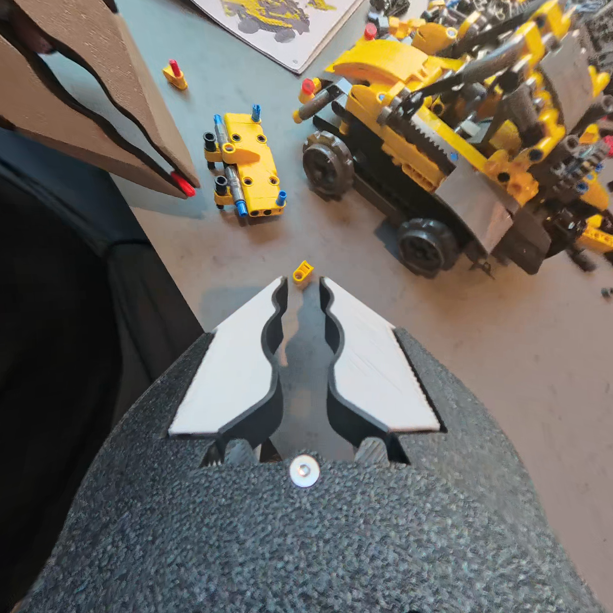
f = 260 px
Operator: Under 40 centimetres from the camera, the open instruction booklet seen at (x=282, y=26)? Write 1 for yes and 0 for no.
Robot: 1
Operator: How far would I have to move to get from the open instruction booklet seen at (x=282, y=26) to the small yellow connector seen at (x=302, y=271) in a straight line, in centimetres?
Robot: 20.2 centimetres
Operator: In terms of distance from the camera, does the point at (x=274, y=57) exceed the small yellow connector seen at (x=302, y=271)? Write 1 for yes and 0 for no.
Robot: 1
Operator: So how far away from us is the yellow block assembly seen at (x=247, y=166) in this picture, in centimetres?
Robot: 15.8 centimetres
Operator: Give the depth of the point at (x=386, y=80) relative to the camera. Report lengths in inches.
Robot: 5.8 inches
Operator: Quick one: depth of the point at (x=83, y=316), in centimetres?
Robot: 20.7 centimetres
